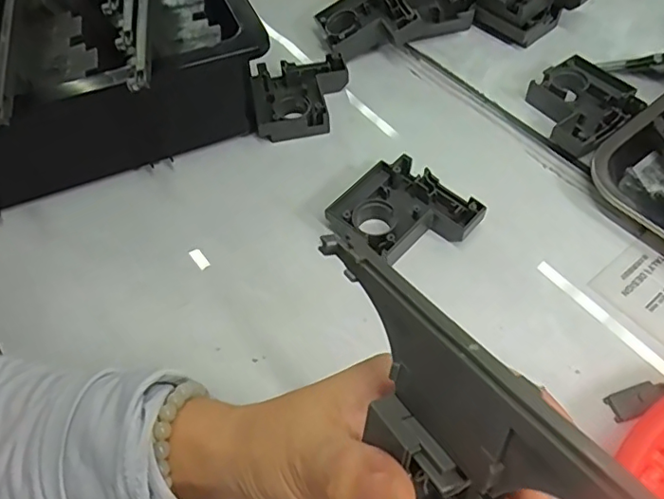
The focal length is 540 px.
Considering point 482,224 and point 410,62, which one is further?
point 410,62

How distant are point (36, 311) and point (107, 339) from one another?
0.196ft

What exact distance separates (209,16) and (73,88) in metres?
0.111

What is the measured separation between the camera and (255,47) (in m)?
0.359

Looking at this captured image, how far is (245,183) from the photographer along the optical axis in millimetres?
413

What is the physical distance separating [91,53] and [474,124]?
28.9 cm

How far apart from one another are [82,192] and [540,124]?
1.202ft

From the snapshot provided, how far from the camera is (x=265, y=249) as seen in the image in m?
0.385

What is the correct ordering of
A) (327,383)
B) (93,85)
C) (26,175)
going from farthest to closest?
(26,175), (93,85), (327,383)

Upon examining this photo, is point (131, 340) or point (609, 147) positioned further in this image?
point (609, 147)

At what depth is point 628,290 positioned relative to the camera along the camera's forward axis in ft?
1.148

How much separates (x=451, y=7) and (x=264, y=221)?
0.941 feet

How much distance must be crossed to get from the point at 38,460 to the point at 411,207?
27.2 cm

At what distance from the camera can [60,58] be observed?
0.369m

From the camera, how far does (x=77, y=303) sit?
0.372 metres

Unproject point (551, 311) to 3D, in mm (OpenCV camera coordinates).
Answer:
(142, 40, 348)

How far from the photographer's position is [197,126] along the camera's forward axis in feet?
1.390

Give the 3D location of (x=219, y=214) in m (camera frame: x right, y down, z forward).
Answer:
(-0.082, -0.025, 0.398)

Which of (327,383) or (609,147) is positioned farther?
(609,147)

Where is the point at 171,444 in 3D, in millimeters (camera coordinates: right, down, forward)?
(-68, 82, 232)

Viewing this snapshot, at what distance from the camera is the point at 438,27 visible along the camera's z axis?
50.0 centimetres

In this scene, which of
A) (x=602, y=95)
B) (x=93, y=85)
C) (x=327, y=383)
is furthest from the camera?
(x=602, y=95)

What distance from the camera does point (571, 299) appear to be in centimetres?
35.1
